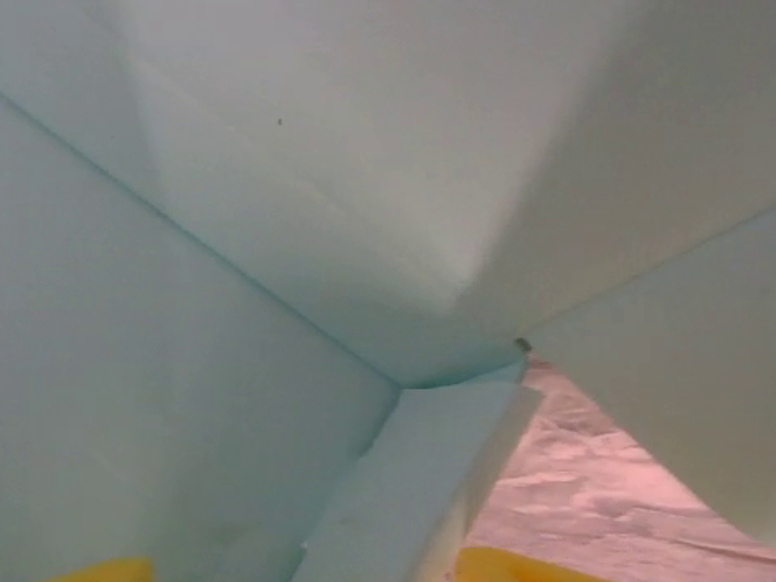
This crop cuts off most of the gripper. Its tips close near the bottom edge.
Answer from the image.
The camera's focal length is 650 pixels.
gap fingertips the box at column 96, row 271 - 2.8 inches.
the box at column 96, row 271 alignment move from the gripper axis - Left 1.6 inches / up 1.2 inches.
